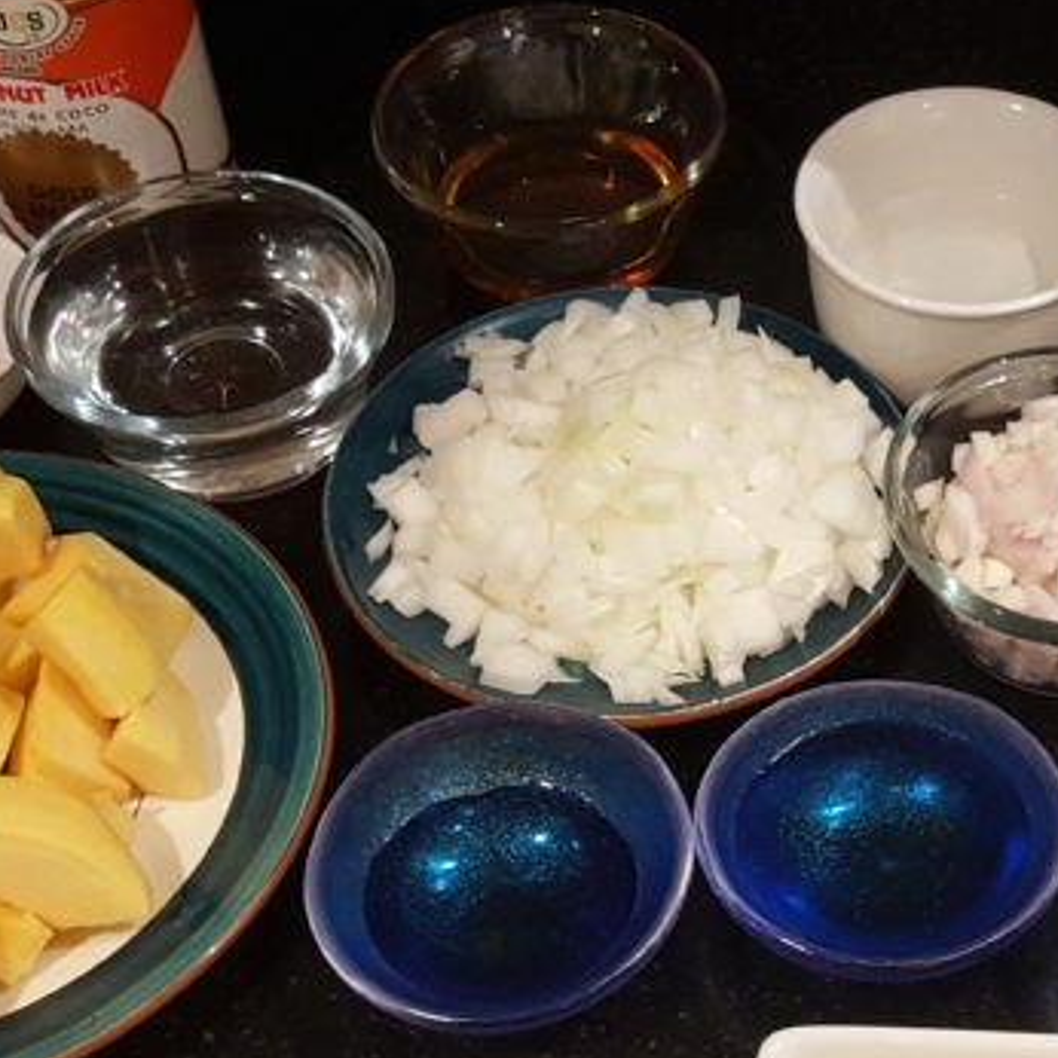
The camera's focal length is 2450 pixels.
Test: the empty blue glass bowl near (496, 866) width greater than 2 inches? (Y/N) Y
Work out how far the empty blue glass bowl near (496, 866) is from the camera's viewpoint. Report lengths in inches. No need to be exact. About 22 inches.
